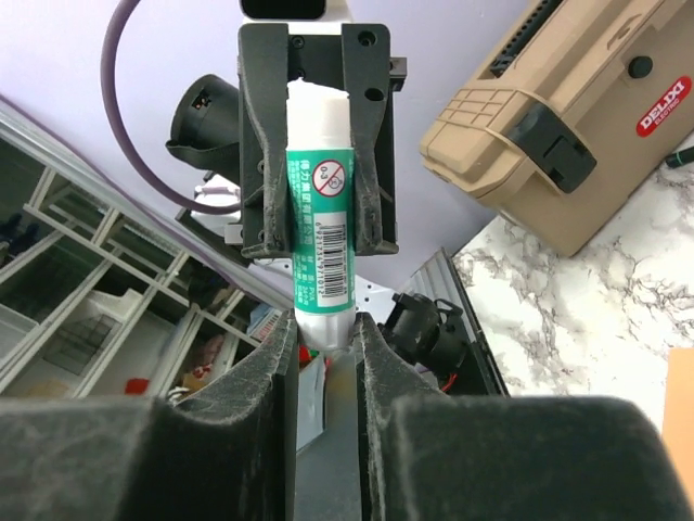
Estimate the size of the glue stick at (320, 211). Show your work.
True span ≈ 7.7 cm
Edge pixels: (319, 85), (322, 350)
Span in the image = √((322 − 319)² + (350 − 85)²) = 265 px
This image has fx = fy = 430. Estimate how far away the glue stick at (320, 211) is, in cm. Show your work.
Distance from the camera = focal length × true span ÷ span in the image = 430 × 7.7 ÷ 265 = 12.5 cm
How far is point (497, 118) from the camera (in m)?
0.486
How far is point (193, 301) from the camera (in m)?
2.694
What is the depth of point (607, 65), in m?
0.445
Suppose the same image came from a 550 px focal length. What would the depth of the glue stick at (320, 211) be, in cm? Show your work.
Distance from the camera = focal length × true span ÷ span in the image = 550 × 7.7 ÷ 265 = 16.0 cm
